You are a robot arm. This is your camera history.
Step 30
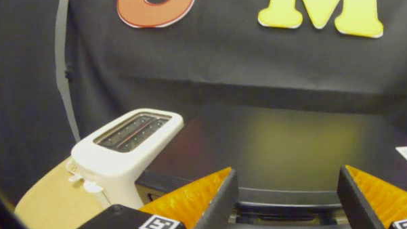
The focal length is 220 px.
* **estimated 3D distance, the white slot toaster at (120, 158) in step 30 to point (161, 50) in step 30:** 39.6 cm
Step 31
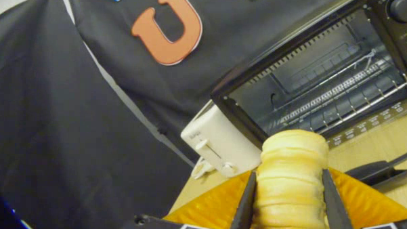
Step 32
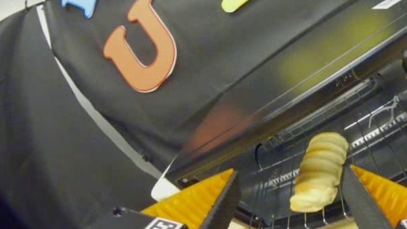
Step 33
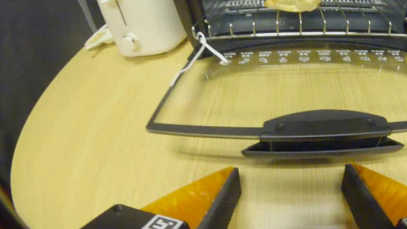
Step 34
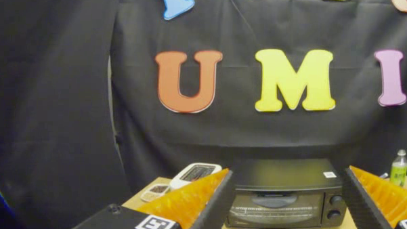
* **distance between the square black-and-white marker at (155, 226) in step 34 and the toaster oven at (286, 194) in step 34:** 48.0 cm
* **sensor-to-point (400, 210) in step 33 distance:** 6.3 cm
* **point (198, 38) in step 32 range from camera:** 59.7 cm
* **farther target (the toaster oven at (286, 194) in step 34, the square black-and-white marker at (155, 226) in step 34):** the toaster oven
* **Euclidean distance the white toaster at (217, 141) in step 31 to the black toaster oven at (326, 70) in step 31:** 29.6 cm
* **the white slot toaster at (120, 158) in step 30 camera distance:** 27.6 cm
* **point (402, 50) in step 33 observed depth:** 16.8 cm
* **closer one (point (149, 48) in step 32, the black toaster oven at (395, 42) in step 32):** the black toaster oven at (395, 42) in step 32
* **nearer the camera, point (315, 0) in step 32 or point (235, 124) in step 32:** point (235, 124) in step 32
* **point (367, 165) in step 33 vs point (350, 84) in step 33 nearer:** point (367, 165) in step 33
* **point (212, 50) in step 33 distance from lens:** 23.7 cm
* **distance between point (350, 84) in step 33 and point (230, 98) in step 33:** 12.6 cm
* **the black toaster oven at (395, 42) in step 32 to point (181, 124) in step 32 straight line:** 69.3 cm
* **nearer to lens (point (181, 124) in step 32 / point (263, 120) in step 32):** point (263, 120) in step 32
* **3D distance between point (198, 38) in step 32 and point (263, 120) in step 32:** 51.3 cm
